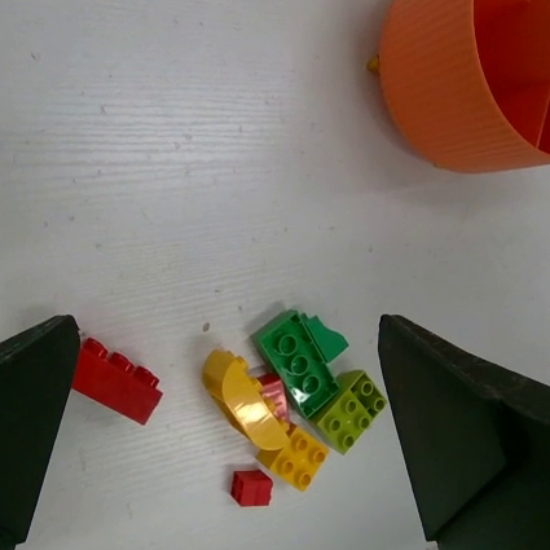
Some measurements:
After a pan to centre the long red brick at (118, 381) that goes twice as far as needed, on which side of centre does the long red brick at (118, 381) end up, left or right? Answer: right
If a divider is placed between the tiny red brick at (249, 487) and the long red brick at (118, 381), on which side of it in the image does the tiny red brick at (249, 487) end up, right or left? Answer: right
If this camera image were flipped horizontally once, which side of the lime brick at (351, 409) would the tiny red brick at (249, 487) be on: right or left? Answer: right
